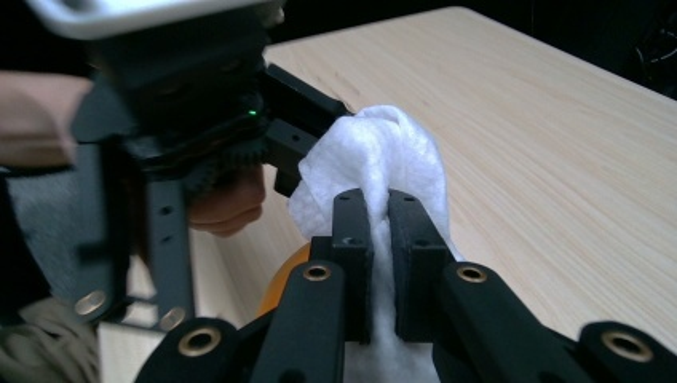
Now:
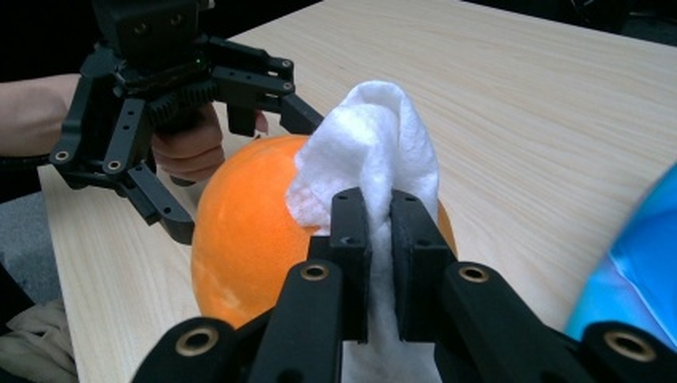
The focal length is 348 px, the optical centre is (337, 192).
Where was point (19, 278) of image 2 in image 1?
[28, 225]
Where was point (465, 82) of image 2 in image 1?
[567, 153]
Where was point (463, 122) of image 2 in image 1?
[568, 205]
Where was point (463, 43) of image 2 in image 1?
[564, 104]
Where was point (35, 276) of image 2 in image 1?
[45, 228]
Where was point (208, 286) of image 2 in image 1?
out of view
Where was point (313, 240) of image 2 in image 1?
on the gripper
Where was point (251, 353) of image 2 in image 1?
on the gripper
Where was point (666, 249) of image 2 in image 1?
out of view
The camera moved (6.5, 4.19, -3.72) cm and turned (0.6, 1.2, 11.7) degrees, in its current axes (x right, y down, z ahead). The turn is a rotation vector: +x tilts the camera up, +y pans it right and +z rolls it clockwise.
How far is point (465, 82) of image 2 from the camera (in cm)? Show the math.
Same point in image 1: (567, 153)
Lens distortion: small
With the camera's turn undone = (567, 153) rotated by (-0.6, -1.2, -11.7) degrees = (544, 113)
Parallax in x = 544 − 465 = 79 px
Pixels from centre = 544 − 337 = 207 px
Depth = (focal length × move right − pixels from centre × move ahead) ÷ parallax = (348 × 6.5 − 207 × (-3.72)) ÷ 79 = (2262 − (-770.04)) ÷ 79 = 3032.04 ÷ 79 = 38.4 cm
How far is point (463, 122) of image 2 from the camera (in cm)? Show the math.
Same point in image 1: (568, 205)
Lens distortion: small
With the camera's turn undone = (568, 205) rotated by (-0.6, -1.2, -11.7) degrees = (556, 163)
Parallax in x = 556 − 463 = 93 px
Pixels from centre = 556 − 337 = 219 px
Depth = (focal length × move right − pixels from centre × move ahead) ÷ parallax = (348 × 6.5 − 219 × (-3.72)) ÷ 93 = (2262 − (-814.68)) ÷ 93 = 3076.68 ÷ 93 = 33.1 cm
